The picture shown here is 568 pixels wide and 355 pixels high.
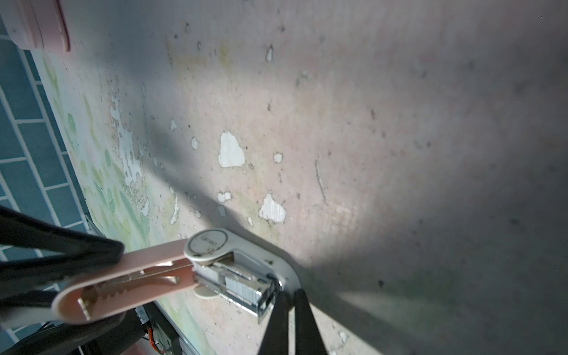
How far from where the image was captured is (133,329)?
0.943 ft

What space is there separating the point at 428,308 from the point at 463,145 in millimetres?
50

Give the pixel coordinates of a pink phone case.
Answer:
(36, 24)

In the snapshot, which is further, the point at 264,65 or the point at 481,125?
the point at 264,65

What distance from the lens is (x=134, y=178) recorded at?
0.650 feet

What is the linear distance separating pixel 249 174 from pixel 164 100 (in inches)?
3.11

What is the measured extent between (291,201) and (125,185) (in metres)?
0.23

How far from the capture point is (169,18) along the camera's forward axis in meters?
0.10

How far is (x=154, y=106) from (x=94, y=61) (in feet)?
0.33

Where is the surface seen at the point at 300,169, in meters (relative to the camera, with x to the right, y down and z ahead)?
(0.005, -0.006, 0.080)

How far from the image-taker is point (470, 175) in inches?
1.98

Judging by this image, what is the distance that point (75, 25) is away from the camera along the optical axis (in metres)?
0.17

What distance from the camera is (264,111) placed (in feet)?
0.27

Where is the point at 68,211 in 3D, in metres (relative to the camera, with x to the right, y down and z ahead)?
(-0.497, 0.055, 0.450)

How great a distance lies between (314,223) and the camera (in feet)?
0.27

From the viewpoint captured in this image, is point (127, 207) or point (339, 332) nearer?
point (339, 332)

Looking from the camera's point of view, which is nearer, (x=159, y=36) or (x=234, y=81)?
(x=234, y=81)

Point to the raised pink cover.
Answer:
(129, 276)

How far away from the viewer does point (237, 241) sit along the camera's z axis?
10.9 cm
